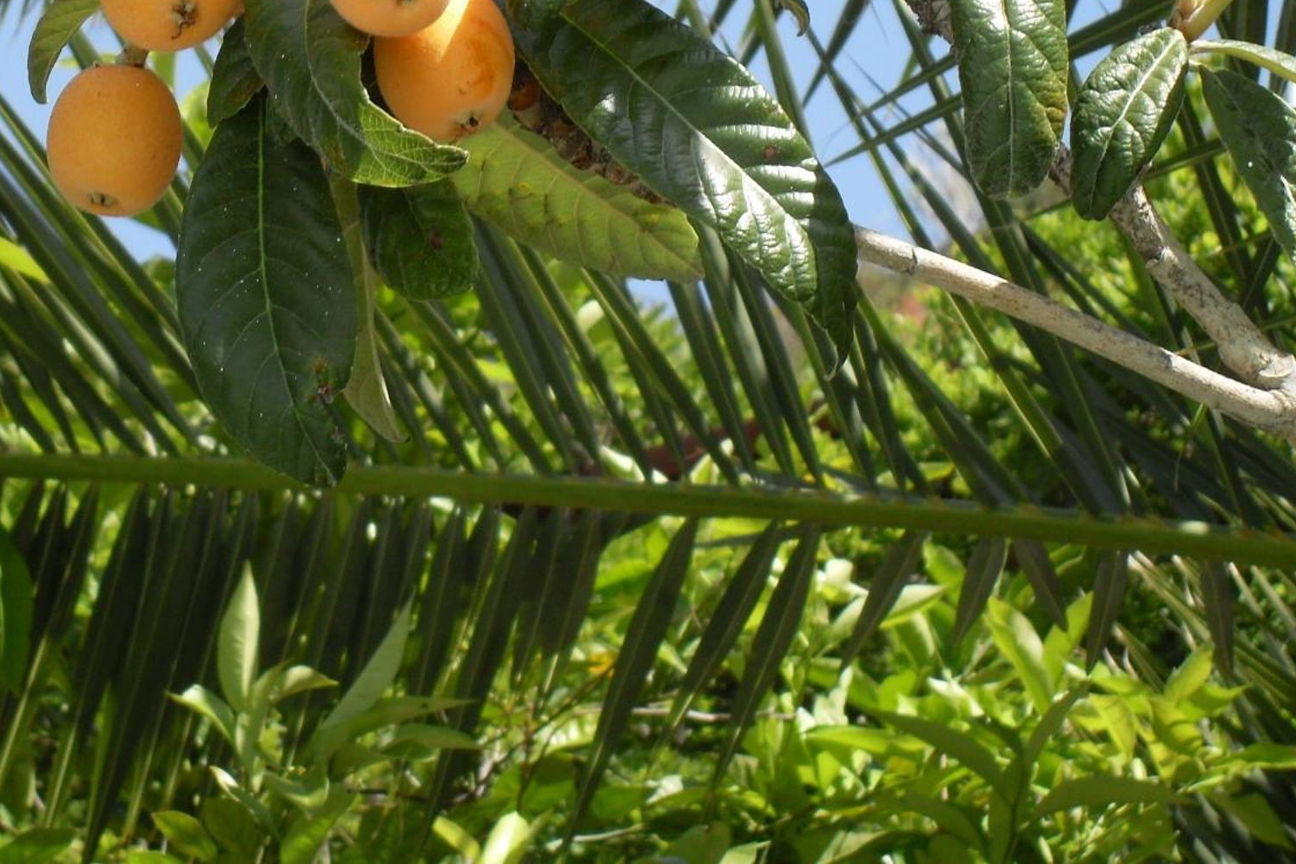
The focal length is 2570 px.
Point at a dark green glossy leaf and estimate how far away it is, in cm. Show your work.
Pixel: (267, 296)
Edge pixels: (242, 108), (291, 477)
Size in pixels = sqrt((291 - 242)^2 + (477 - 108)^2) = 372 px
Real size: about 10.1 cm
Depth = focal length * real size / size in pixels = 2570 * 10.1 / 372 = 69.8 cm
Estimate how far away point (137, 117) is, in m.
0.712
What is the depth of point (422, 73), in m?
0.675
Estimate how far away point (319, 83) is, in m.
0.658
